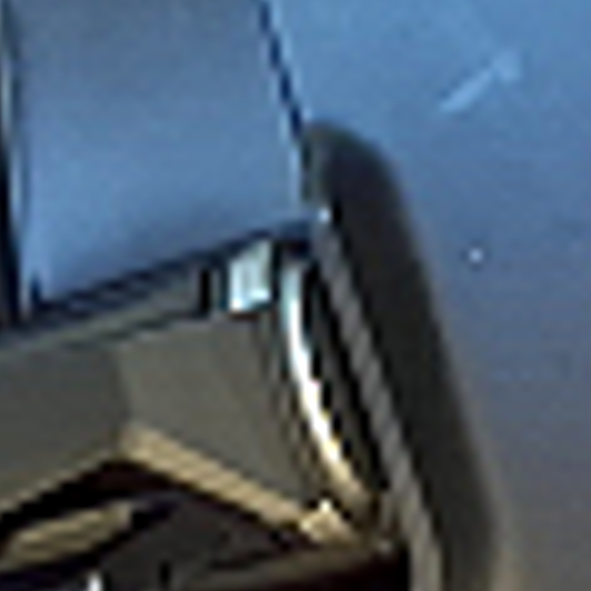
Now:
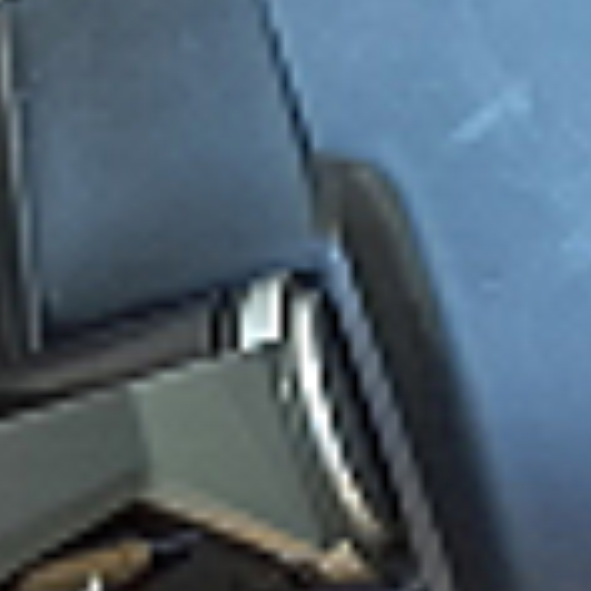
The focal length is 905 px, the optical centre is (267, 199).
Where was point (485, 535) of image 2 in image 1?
[468, 500]
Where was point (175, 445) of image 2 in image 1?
[156, 402]
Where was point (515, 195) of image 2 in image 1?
[502, 165]
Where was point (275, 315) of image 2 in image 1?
[264, 283]
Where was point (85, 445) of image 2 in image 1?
[66, 399]
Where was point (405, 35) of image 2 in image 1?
[394, 5]
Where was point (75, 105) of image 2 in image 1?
[66, 76]
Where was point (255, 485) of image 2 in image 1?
[238, 446]
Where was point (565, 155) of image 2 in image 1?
[552, 125]
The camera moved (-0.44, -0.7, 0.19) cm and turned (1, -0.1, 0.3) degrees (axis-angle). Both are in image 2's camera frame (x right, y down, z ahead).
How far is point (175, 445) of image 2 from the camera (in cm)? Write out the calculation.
Same point in image 1: (156, 402)
Lens distortion: small
Corrected for the turn = (156, 402) rotated by (-1, 0.1, -0.3) degrees = (158, 419)
Disparity in y = 419 − 445 = -26 px
Pixels from centre = 419 − 199 = 220 px
Depth = (focal length × move down − pixels from centre × move ahead) / disparity = (905 × (-0.7) − 220 × 0.19) / (-26) = (-633.5 − 41.8) / (-26) = -675.3 / (-26) = 26.0 cm
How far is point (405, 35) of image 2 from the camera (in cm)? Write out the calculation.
Same point in image 1: (394, 5)
Lens distortion: small
Corrected for the turn = (394, 5) rotated by (-1, 0.1, -0.3) degrees = (394, 21)
Disparity in y = 21 − 35 = -14 px
Pixels from centre = 21 − 199 = -178 px
Depth = (focal length × move down − pixels from centre × move ahead) / disparity = (905 × (-0.7) − (-178) × 0.19) / (-14) = (-633.5 − (-33.82)) / (-14) = -599.68 / (-14) = 42.8 cm
